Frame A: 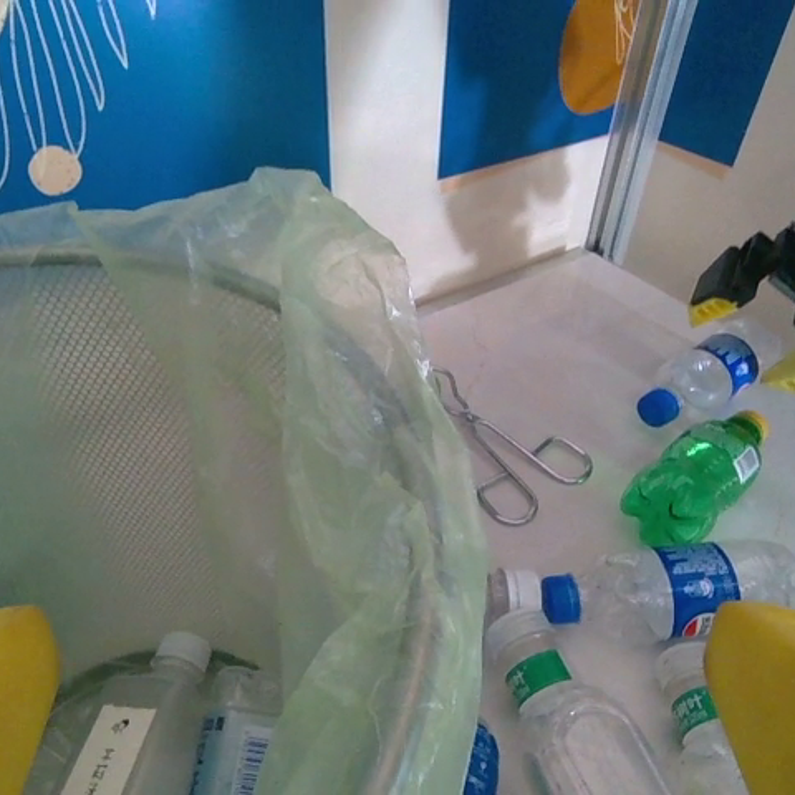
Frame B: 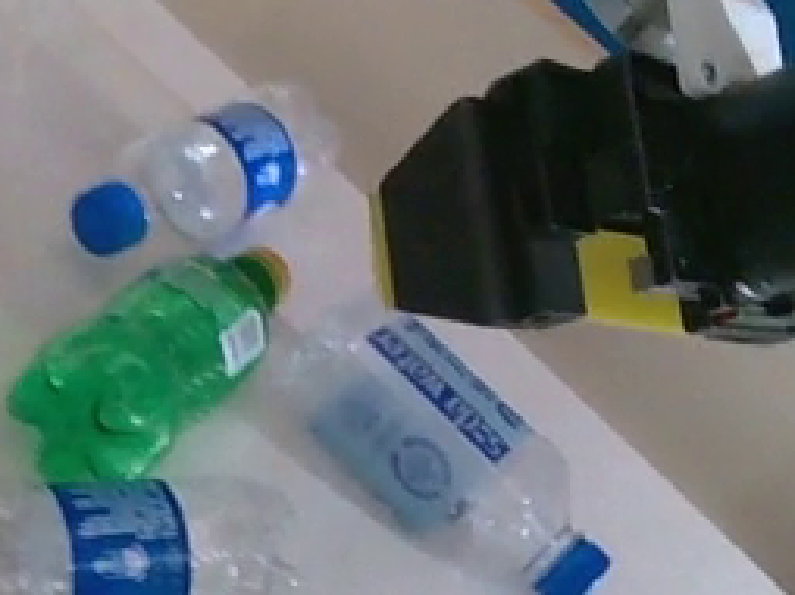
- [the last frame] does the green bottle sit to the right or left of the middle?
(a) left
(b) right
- (a) left
